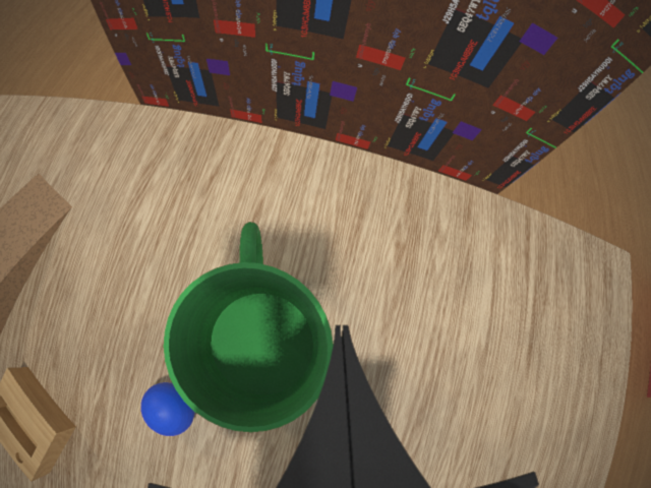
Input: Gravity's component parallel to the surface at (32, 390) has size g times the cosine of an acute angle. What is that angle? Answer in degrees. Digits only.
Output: 0
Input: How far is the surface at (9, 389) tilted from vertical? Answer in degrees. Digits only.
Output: 90
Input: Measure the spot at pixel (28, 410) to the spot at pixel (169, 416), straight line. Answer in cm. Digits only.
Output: 15.2
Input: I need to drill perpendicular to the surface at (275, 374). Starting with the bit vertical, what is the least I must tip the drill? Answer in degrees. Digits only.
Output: 0
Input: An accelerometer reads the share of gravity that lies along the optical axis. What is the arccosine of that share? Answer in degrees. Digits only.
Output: 18
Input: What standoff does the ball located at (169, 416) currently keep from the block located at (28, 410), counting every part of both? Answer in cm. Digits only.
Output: 9.3
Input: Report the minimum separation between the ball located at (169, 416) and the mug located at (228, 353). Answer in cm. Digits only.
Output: 2.6
